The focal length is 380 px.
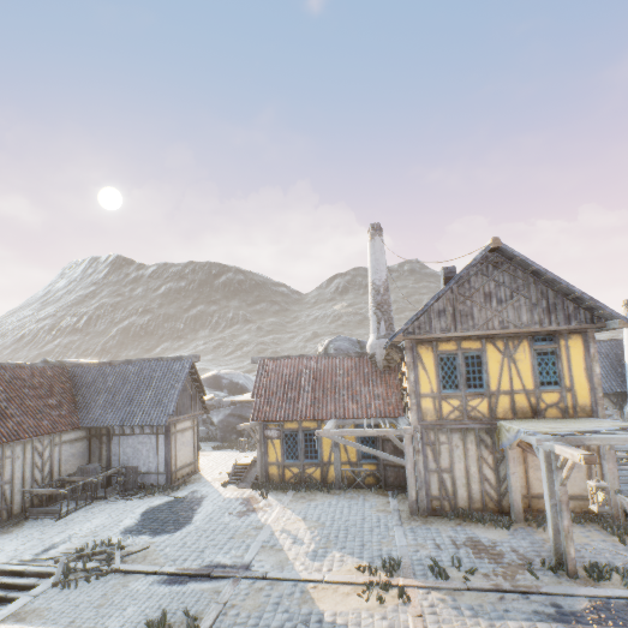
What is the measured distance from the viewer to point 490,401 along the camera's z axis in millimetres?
12962

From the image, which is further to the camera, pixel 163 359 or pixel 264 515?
pixel 163 359

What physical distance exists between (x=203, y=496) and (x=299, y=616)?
9.20 metres

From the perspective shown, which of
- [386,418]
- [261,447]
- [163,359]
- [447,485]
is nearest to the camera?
[447,485]

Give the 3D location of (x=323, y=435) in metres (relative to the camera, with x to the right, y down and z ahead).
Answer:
(0.30, 4.42, 13.56)

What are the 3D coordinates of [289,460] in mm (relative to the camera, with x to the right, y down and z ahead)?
(-1102, 6551, 16570)

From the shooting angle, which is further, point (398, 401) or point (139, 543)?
point (398, 401)

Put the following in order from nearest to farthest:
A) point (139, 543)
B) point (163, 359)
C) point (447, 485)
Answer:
1. point (139, 543)
2. point (447, 485)
3. point (163, 359)

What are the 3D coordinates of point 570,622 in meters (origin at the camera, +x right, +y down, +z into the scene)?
(4.84, 5.89, 7.27)

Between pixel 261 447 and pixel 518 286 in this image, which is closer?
pixel 518 286

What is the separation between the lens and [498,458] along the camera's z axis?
1272 centimetres

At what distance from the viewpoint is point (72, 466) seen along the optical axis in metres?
16.3

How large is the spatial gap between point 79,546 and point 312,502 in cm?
785

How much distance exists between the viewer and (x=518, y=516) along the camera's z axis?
39.4 ft

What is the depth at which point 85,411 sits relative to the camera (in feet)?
57.6

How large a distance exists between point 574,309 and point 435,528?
824cm

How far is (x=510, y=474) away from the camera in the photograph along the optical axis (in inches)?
481

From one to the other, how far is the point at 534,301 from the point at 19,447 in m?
19.3

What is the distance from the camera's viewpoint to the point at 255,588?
28.0ft

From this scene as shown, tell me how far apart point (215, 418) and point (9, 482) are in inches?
656

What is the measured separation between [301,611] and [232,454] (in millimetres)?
17150

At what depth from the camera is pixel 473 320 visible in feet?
43.4

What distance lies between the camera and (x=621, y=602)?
25.9ft
